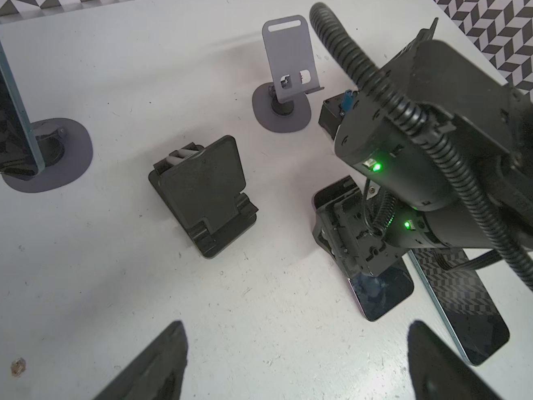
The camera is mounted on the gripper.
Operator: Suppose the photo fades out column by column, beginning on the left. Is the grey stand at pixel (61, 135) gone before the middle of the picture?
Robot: Yes
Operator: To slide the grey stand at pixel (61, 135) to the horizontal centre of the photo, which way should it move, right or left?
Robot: Right
